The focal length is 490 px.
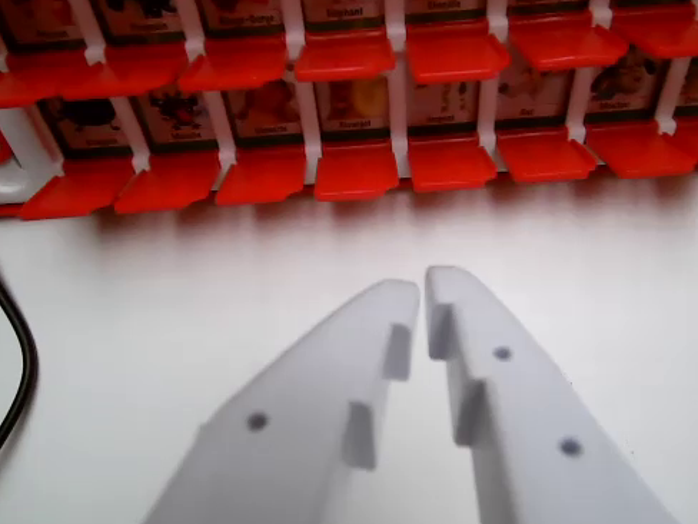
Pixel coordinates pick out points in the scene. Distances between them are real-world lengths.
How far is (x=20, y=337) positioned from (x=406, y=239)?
0.151 metres

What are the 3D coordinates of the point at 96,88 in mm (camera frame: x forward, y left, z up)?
(136, 68, 47)

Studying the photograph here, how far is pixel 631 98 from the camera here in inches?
6.55

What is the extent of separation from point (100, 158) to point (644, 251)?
20.6 cm

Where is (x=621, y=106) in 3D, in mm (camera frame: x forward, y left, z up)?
(169, -96, 55)

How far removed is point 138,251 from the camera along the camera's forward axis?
19.8 cm

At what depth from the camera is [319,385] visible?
7.3cm

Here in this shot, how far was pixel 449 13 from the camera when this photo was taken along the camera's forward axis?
150mm

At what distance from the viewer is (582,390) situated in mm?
183

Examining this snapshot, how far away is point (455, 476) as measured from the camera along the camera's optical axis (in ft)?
0.592

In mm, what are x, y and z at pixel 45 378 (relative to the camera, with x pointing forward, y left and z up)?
(196, 114, -44)

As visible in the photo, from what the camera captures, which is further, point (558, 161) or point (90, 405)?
point (90, 405)

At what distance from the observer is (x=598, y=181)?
0.188 m

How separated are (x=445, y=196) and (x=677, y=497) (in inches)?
5.40

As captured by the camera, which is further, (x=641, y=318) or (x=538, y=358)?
(x=641, y=318)

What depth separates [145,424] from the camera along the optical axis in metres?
0.192

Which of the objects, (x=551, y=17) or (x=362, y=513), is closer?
(x=551, y=17)

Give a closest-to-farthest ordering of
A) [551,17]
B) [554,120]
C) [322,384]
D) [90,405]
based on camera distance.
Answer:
[322,384] < [551,17] < [554,120] < [90,405]

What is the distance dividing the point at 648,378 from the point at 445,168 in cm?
11.0

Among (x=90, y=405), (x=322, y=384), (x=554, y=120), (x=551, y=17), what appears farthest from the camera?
(x=90, y=405)

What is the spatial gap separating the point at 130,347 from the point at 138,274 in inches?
1.09

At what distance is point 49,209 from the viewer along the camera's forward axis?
16.4cm
